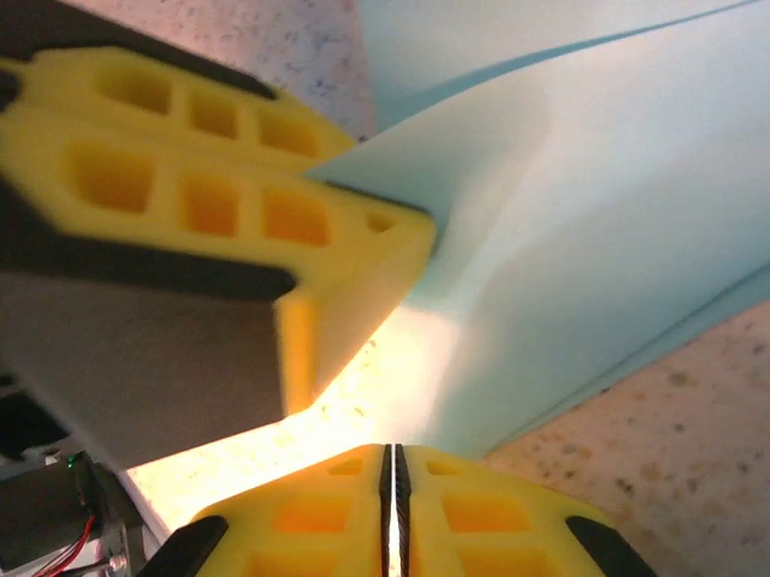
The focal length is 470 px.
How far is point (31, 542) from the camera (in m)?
0.32
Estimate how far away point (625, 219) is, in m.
0.07
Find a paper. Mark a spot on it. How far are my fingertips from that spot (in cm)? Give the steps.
Where the fingertips would meet: pixel (393, 468), depth ≈ 9.3 cm
Paper: pixel (592, 183), depth ≈ 7.0 cm
Ahead = object depth - fingertip depth = 7.0 - 9.3 = -2.3 cm
Right of the fingertips ≈ 2.9 cm
Down from the fingertips ≈ -5.1 cm
Total distance = √(ahead² + right² + down²) = √((-2.3)² + 2.9² + (-5.1)²) = 6.3 cm
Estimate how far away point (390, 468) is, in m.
0.09
